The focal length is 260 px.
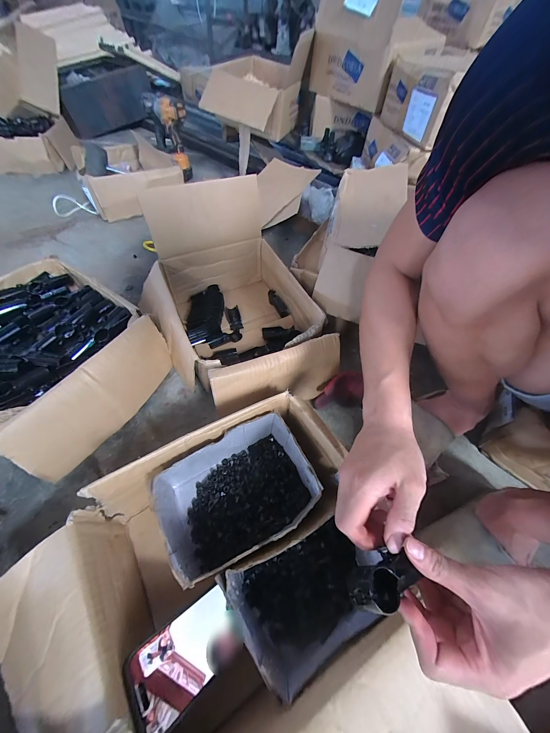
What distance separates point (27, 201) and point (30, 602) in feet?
4.505

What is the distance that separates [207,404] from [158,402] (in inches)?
4.04

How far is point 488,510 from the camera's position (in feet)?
1.244

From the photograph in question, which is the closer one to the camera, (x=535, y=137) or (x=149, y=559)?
(x=535, y=137)

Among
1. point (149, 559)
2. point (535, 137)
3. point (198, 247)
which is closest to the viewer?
point (535, 137)

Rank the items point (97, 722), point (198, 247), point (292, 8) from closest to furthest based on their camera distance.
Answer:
point (97, 722) → point (198, 247) → point (292, 8)

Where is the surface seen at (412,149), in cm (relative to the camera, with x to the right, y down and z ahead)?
(36.4, -57.2, 68.5)

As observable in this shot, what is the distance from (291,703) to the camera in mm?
253

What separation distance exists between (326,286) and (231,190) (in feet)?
0.985

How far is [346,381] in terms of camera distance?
1.835 feet

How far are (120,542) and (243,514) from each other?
0.581 feet

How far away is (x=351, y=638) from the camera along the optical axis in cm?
27.7

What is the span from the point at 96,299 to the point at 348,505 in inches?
25.17

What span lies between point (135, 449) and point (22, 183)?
1446 millimetres

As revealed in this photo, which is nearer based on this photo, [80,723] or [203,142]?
[80,723]

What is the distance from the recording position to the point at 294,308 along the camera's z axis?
0.654m

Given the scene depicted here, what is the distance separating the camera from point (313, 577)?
357mm

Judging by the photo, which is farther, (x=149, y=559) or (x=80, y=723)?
(x=149, y=559)

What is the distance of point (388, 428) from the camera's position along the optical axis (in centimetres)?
29.1

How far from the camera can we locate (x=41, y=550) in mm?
290

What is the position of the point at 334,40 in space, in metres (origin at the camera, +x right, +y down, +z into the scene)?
(0.180, -0.976, 0.780)

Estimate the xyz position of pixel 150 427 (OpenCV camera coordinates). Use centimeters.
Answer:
(-24.7, 12.1, 51.6)

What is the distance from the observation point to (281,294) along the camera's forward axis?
69.4 cm
